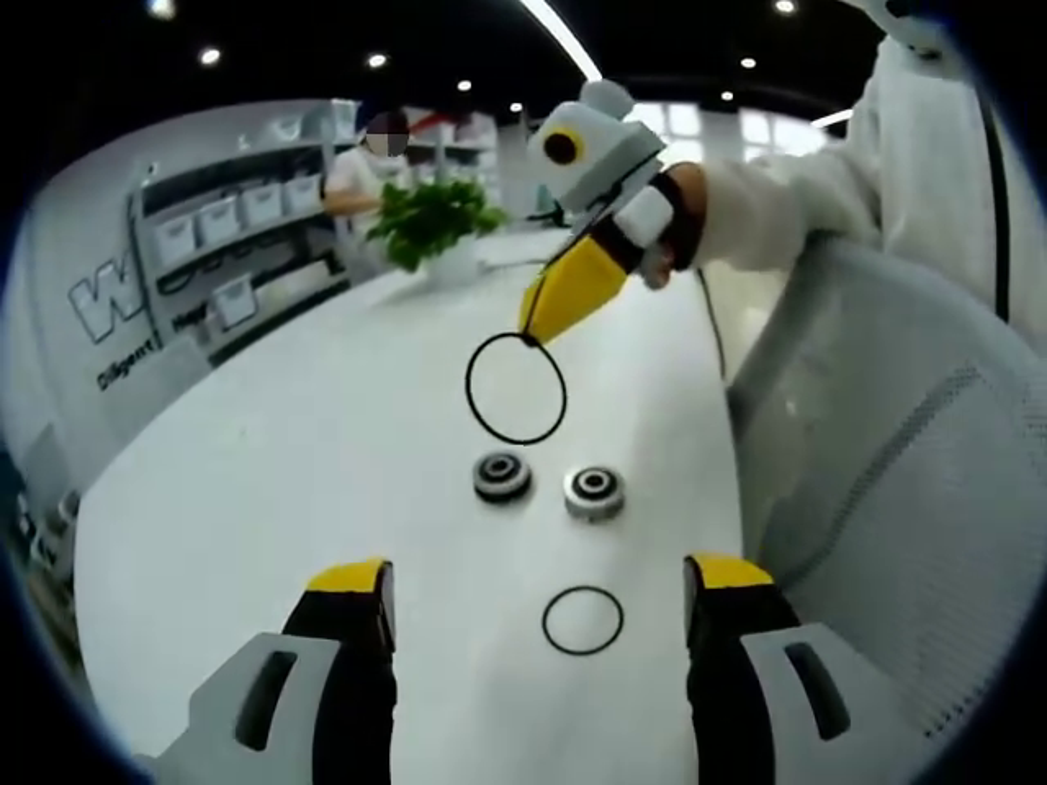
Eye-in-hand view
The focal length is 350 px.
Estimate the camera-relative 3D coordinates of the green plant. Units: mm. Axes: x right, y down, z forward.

-263, -426, 715

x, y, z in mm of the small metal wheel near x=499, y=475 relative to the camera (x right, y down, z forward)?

-24, 51, 240

